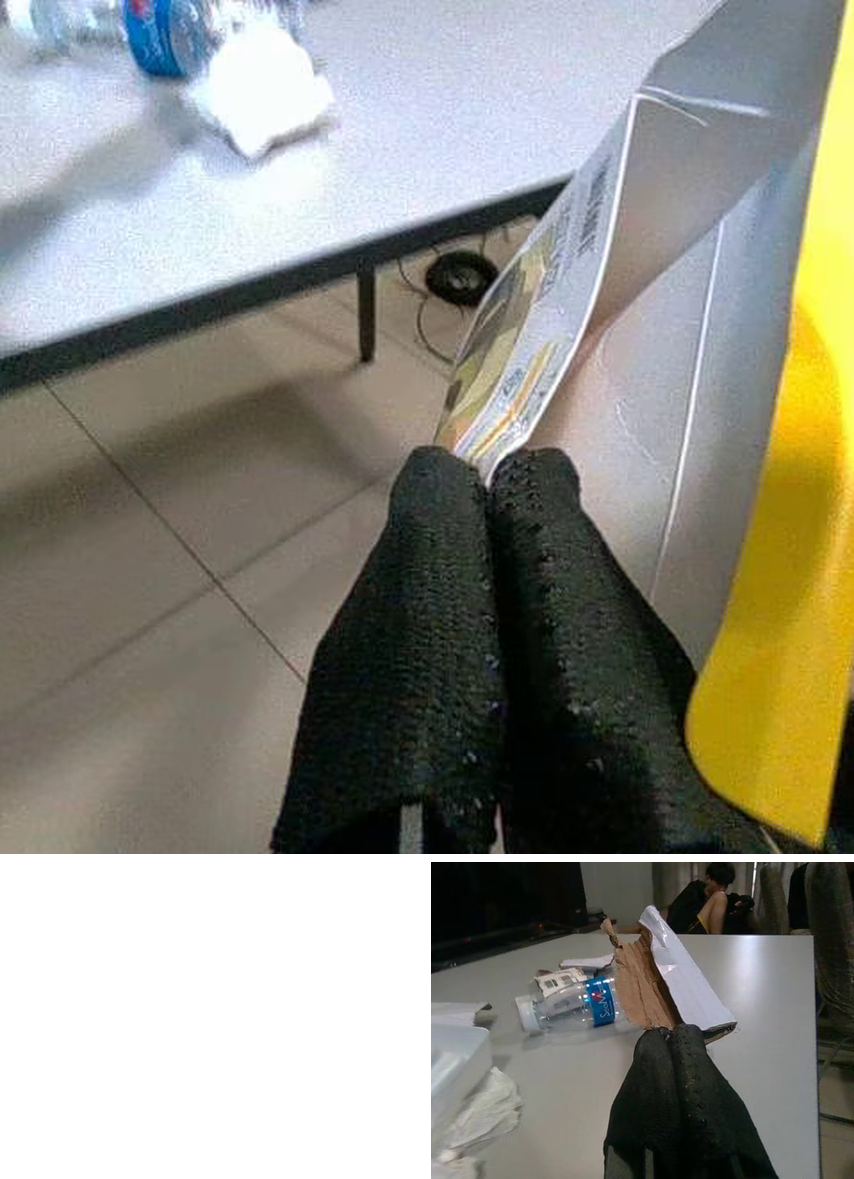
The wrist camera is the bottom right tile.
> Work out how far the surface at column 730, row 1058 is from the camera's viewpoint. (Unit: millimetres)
221 mm
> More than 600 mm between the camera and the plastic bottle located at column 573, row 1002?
no
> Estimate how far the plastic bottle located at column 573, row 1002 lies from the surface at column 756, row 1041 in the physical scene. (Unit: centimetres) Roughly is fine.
18 cm
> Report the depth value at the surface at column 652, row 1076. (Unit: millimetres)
67 mm
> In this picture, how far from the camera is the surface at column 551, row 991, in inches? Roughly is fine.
12 in
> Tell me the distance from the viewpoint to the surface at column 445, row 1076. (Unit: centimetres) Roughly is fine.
18 cm
